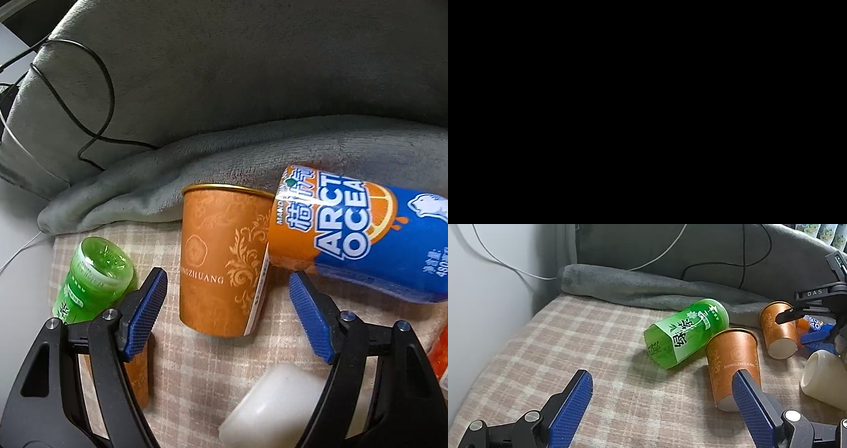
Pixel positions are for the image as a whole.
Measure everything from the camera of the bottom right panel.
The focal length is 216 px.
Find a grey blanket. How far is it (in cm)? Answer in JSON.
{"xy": [653, 289], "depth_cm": 38.3}
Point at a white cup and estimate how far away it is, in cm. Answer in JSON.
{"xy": [829, 385], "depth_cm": 21.7}
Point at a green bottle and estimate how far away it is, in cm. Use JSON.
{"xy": [688, 332], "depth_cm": 25.9}
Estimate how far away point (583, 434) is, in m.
0.176
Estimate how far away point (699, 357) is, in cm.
30.4
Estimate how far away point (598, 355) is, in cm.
27.4
